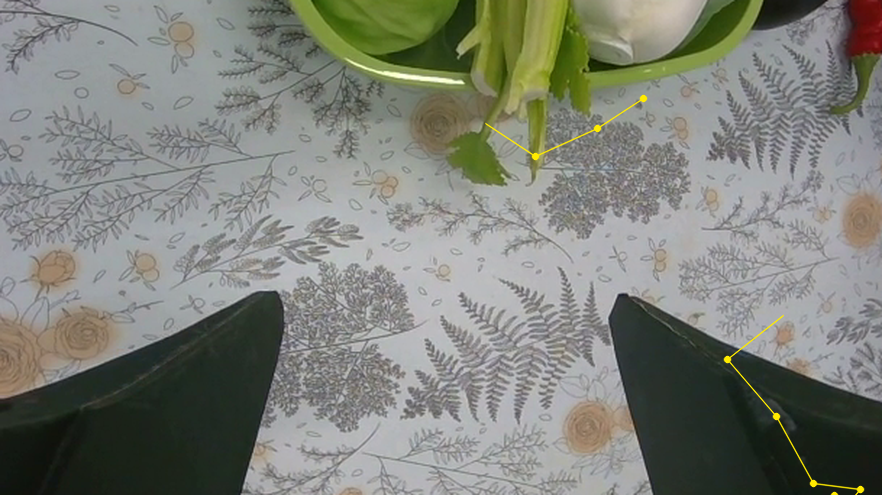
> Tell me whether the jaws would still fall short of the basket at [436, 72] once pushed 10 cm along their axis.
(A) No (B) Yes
B
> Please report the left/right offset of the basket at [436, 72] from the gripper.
0.7 cm to the left
